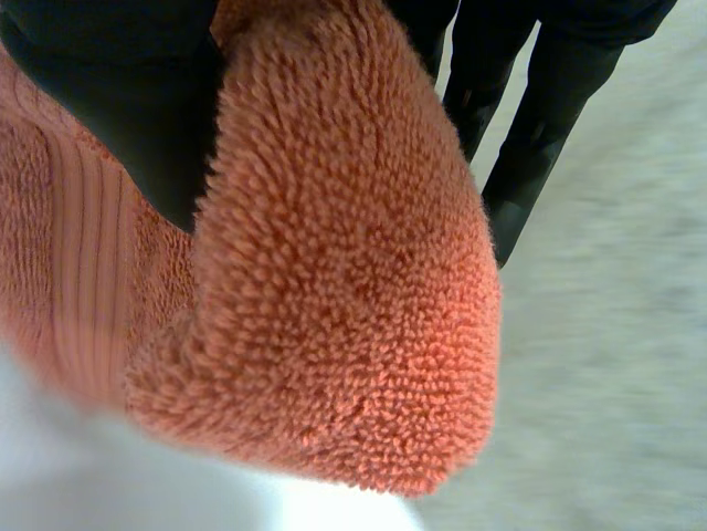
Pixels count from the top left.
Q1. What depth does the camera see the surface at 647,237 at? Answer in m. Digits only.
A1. 0.509

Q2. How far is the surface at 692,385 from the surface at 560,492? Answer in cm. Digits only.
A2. 18.1

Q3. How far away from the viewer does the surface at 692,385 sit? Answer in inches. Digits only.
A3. 18.1

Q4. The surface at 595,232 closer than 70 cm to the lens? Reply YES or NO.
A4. YES

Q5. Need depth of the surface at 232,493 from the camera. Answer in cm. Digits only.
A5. 29.2

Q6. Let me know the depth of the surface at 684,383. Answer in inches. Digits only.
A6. 18.2

